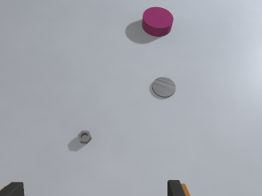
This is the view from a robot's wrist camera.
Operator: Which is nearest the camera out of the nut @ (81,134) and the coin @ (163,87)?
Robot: nut
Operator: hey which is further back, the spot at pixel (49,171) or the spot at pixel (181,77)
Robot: spot at pixel (181,77)
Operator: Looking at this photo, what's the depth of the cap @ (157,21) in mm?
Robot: 265
